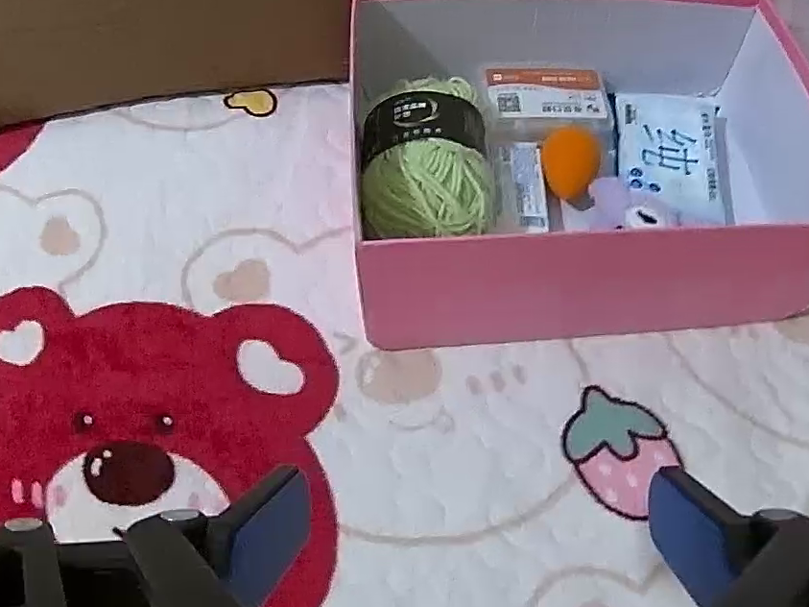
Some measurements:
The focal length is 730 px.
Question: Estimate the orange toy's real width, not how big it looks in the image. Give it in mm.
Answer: Best guess: 40mm.

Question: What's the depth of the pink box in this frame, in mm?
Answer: Estimated at 370mm.

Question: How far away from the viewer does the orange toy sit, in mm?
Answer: About 444mm from the camera.

